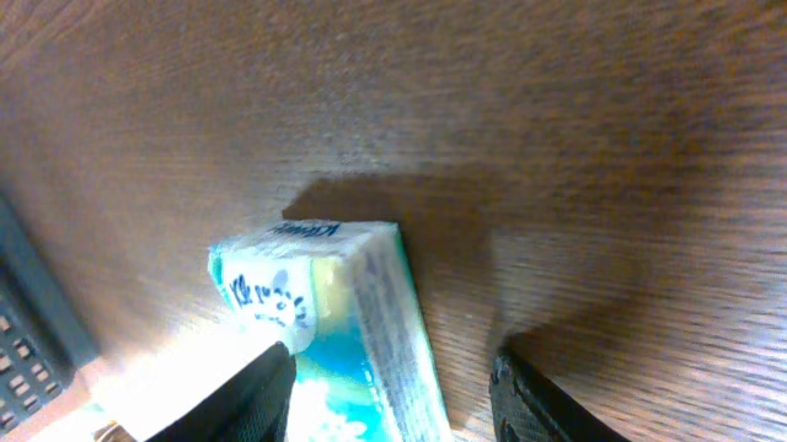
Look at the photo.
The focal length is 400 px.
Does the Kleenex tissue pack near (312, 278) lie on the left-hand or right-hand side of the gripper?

Left

